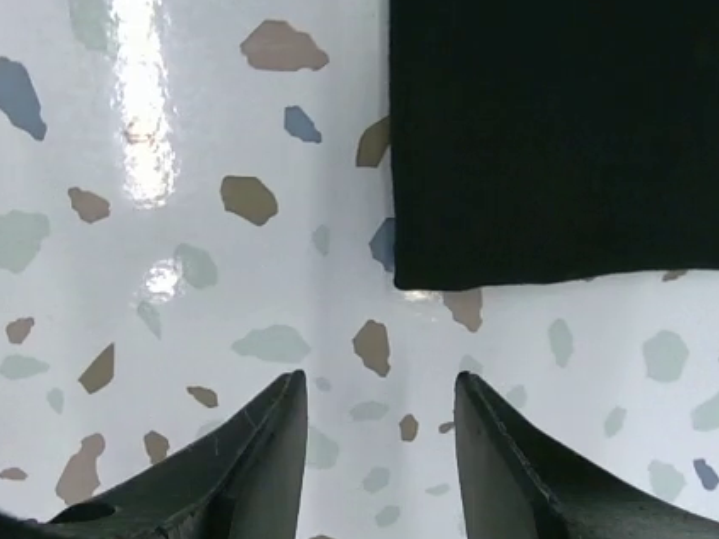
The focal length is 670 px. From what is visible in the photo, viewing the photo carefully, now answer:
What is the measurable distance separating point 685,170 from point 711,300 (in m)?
0.045

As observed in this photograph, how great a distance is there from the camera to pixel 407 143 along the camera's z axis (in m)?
0.176

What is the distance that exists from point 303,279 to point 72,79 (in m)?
0.077

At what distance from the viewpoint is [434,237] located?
186 millimetres

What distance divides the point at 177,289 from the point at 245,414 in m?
0.083

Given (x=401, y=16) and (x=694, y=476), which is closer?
(x=401, y=16)

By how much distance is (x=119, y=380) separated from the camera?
0.655ft

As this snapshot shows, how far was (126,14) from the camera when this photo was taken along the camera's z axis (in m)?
0.163

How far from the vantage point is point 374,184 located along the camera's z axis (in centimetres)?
18.1

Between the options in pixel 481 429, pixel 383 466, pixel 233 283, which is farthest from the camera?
pixel 383 466

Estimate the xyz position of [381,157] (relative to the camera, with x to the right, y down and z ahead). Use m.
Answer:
(0.006, -0.029, 0.179)

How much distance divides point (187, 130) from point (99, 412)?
0.300 ft

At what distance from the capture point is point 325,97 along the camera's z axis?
0.172 m

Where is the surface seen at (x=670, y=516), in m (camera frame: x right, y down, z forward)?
(0.035, 0.027, 0.071)

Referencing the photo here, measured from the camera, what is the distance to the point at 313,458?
21.4 cm

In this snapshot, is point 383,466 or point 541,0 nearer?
point 541,0

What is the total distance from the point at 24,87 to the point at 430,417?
0.476 feet

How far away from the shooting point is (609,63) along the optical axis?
169mm

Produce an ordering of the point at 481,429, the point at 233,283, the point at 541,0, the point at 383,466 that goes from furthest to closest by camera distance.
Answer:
the point at 383,466, the point at 233,283, the point at 541,0, the point at 481,429

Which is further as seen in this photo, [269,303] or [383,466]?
[383,466]

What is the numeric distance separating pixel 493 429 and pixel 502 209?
0.090 metres

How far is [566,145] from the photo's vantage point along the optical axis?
0.580 feet

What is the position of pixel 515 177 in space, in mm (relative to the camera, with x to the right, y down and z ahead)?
(42, -24, 179)
